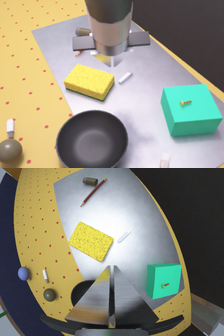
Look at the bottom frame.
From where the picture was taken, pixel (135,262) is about 263 mm away.
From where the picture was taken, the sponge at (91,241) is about 228 mm away.
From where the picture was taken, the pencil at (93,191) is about 252 mm away.
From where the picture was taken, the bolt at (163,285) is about 199 mm away.
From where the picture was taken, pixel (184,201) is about 319 mm away.
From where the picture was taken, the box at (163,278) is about 209 mm away.
